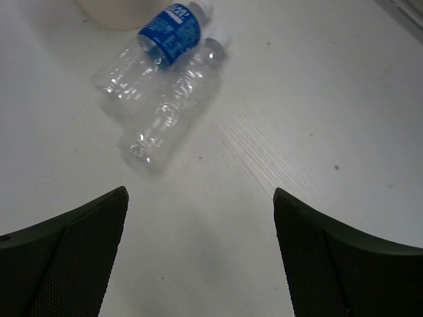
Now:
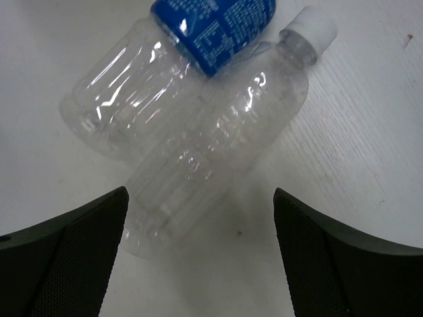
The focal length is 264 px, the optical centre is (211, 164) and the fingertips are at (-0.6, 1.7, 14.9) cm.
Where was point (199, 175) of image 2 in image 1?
[169, 124]
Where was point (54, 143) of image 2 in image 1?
[69, 125]
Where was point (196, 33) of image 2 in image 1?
[163, 40]
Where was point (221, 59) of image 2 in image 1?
[177, 54]
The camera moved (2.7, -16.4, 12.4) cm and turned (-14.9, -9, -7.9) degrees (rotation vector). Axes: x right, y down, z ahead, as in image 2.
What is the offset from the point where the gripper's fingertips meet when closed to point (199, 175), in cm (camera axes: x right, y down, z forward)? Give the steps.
Match in image 1: (169, 124)
Lens distortion: small
With the camera's turn undone = (169, 124) rotated by (14.9, 9, 7.9) degrees = (221, 47)
Shift in y = 47 − 175 = -128 px
Pixels from centre = 47 − 164 = -117 px
Depth = (focal length × move down − pixels from centre × move ahead) ÷ shift = (264 × (-16.4) − (-117) × 12.4) ÷ (-128) = (-4329.6 − (-1450.8)) ÷ (-128) = -2878.8 ÷ (-128) = 22.5 cm
Right of the camera = (x − centre x) × depth ÷ focal length = (199 − 211) × 22.5 ÷ 264 = -1.0 cm
Down from the camera = (y − centre y) × depth ÷ focal length = (175 − 164) × 22.5 ÷ 264 = 0.9 cm
Offset = (right, down, depth) − fingertips = (-1.0, 0.9, 22.5) − (-0.6, 1.7, 14.9) = (-0.4, -0.8, 7.6) cm
Would the fingertips close on that exact spot? no
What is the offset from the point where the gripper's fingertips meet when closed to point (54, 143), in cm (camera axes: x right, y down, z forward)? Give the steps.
Match in image 1: (69, 125)
Lens distortion: small
With the camera's turn undone = (69, 125) rotated by (14.9, 9, 7.9) degrees = (121, 39)
Shift in y = 39 − 143 = -104 px
Pixels from centre = 39 − 164 = -125 px
Depth = (focal length × move down − pixels from centre × move ahead) ÷ shift = (264 × (-16.4) − (-125) × 12.4) ÷ (-104) = (-4329.6 − (-1550)) ÷ (-104) = -2779.6 ÷ (-104) = 26.7 cm
Right of the camera ≈ -16.1 cm
Down from the camera ≈ -2.2 cm
Offset = (right, down, depth) − fingertips = (-16.1, -2.2, 26.7) − (-0.6, 1.7, 14.9) = (-15.5, -3.9, 11.8) cm
Would the fingertips close on that exact spot? no
